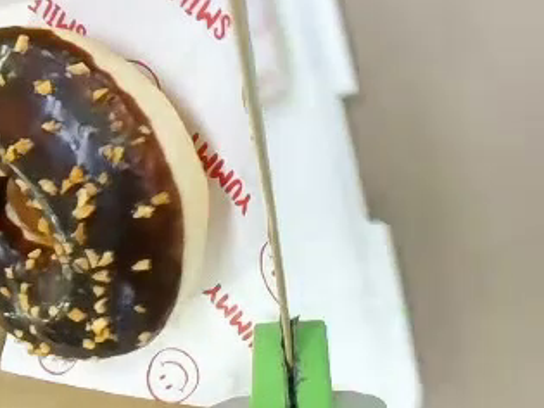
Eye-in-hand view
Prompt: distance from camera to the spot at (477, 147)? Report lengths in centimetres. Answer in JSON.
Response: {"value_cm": 45.7}

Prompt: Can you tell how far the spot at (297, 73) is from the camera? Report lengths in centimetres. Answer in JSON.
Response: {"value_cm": 48.3}

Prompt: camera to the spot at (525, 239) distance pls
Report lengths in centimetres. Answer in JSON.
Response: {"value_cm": 45.7}

